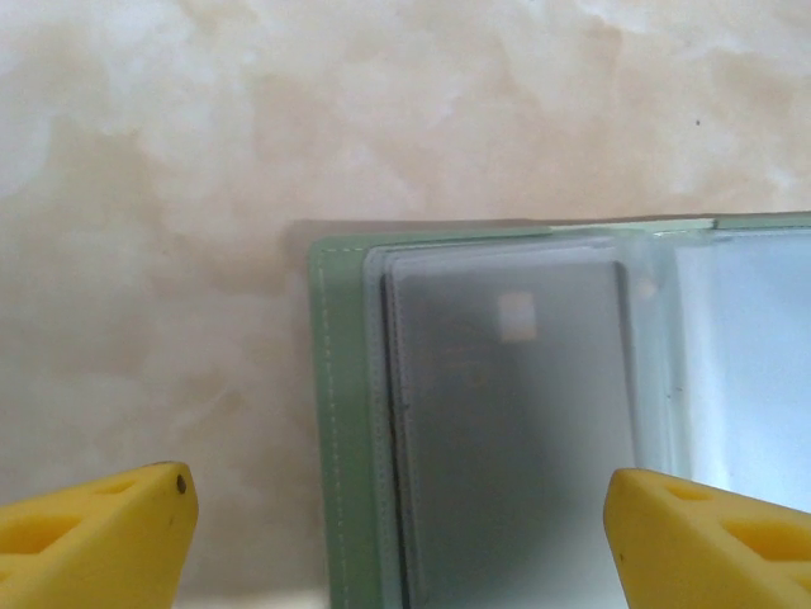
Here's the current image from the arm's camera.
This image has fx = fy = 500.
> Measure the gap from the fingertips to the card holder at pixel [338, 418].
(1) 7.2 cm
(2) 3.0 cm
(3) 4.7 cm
(2)
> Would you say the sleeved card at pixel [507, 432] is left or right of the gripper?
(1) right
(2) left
(1)
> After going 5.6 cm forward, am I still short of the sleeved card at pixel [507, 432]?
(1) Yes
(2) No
(2)
